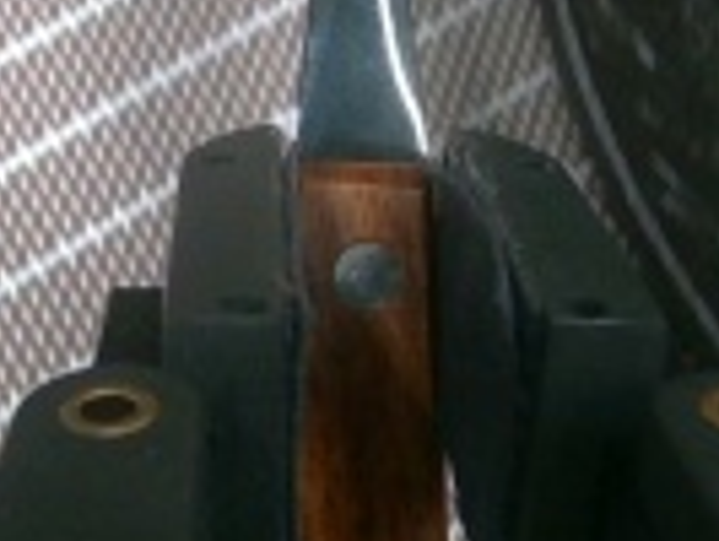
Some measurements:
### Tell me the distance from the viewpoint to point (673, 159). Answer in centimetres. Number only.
12.5

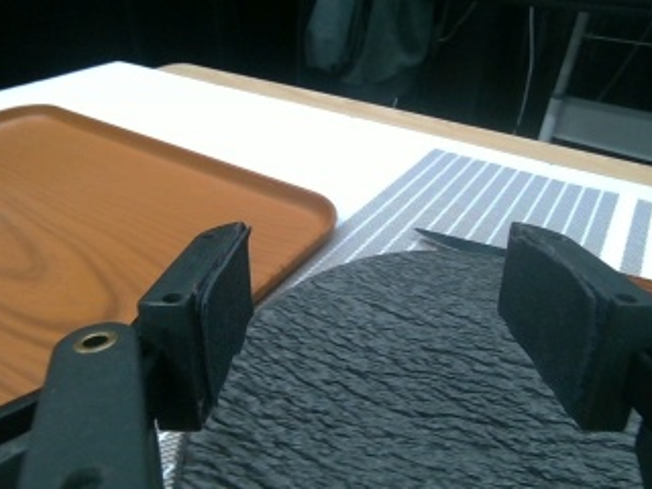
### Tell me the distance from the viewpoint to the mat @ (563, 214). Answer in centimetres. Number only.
30.1

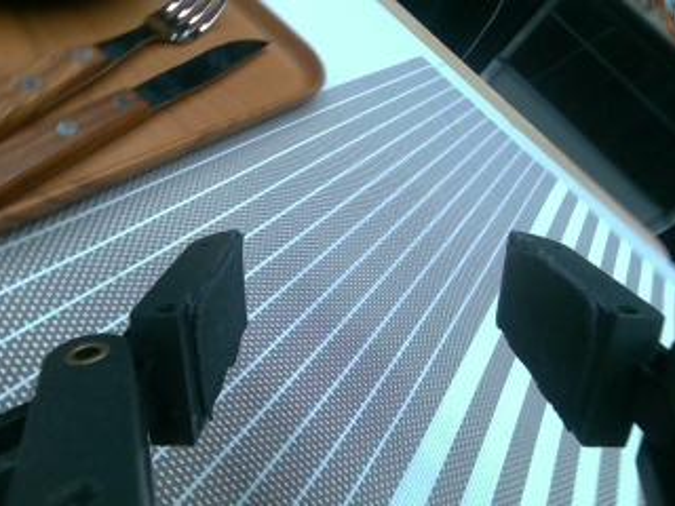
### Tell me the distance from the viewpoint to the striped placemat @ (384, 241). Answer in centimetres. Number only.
22.3

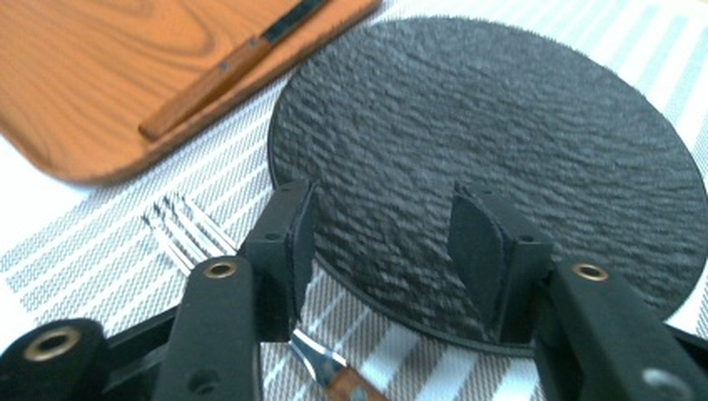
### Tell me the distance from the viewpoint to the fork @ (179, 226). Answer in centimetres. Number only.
17.1

